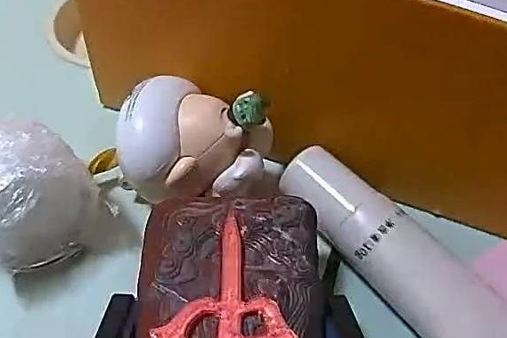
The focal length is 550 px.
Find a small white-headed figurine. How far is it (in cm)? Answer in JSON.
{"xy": [183, 144], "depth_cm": 12.7}
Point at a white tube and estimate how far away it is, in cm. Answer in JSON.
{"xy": [451, 309], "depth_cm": 11.6}
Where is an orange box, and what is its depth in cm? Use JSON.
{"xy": [402, 43], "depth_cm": 10.6}
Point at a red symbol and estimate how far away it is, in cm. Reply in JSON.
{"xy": [174, 337], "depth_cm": 9.6}
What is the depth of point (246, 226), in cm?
11.0
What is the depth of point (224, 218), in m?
0.112
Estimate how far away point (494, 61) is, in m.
0.097
